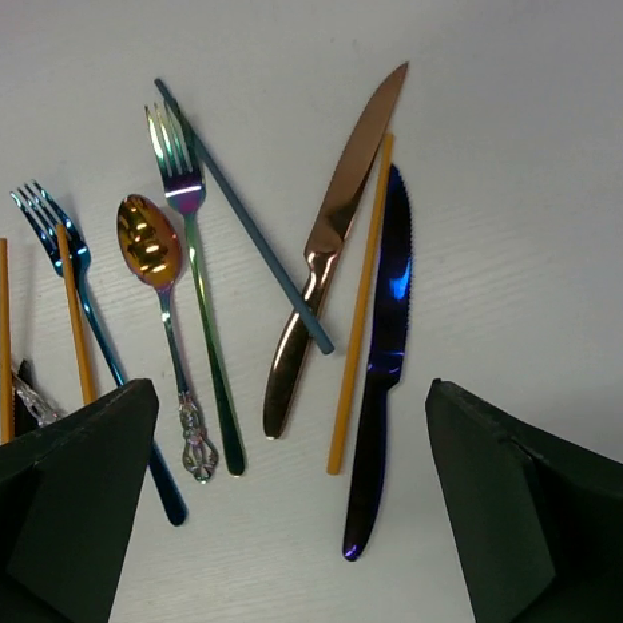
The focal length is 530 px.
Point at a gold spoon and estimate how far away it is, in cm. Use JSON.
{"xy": [149, 239], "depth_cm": 28.3}
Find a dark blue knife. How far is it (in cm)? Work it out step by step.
Pixel: (387, 357)
Edge pixels: (360, 553), (406, 190)
Size in pixels = sqrt((406 - 360)^2 + (553 - 190)^2) = 366 px
Physical size ≈ 19.7 cm
Distance from the camera = focal length * physical size / size in pixels = 530 * 19.7 / 366 = 28.5 cm
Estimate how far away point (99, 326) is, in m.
0.309
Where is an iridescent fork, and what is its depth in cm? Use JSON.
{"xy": [32, 199], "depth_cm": 31.1}
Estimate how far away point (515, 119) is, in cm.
27.5
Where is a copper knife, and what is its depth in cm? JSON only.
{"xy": [333, 223], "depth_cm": 28.7}
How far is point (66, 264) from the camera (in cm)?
30.5
